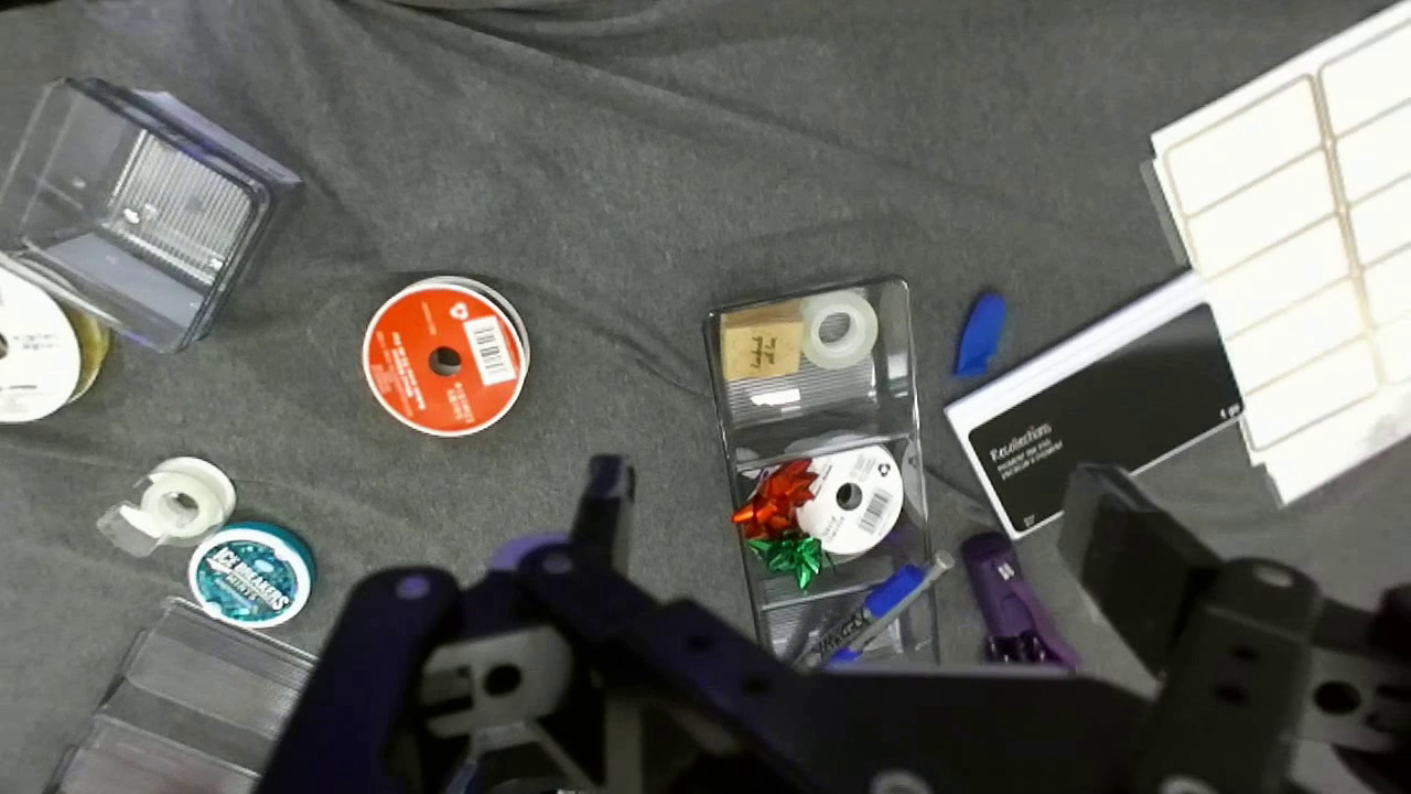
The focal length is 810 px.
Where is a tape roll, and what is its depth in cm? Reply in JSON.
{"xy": [835, 354], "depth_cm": 54.9}
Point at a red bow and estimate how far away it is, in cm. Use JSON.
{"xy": [766, 514], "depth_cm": 54.2}
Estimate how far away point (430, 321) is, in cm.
50.8
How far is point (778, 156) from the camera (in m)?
0.514
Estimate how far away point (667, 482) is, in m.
0.588
